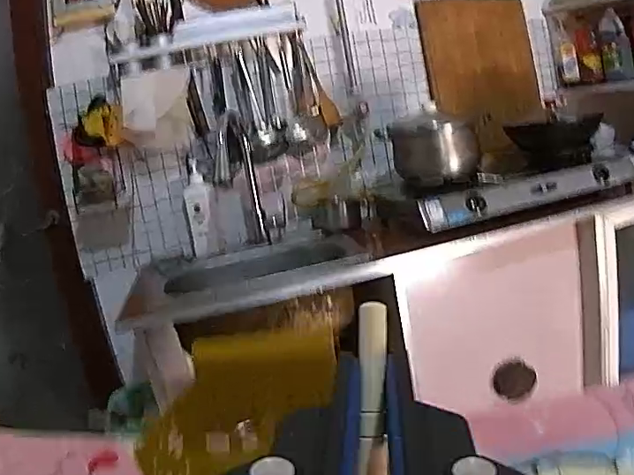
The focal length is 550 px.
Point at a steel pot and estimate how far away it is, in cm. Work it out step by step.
Position in the image: (433, 148)
Endpoints: (392, 153), (477, 135)
Size in pixels = sqrt((477 - 392)^2 + (153 - 135)^2) = 87 px
Real size: about 23.3 cm
Distance = focal length * real size / size in pixels = 550 * 23.3 / 87 = 147.3 cm
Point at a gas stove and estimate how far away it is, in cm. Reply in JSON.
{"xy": [496, 196], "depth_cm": 134.5}
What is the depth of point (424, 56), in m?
1.780
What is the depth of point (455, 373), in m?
1.370
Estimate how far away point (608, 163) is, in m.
1.462
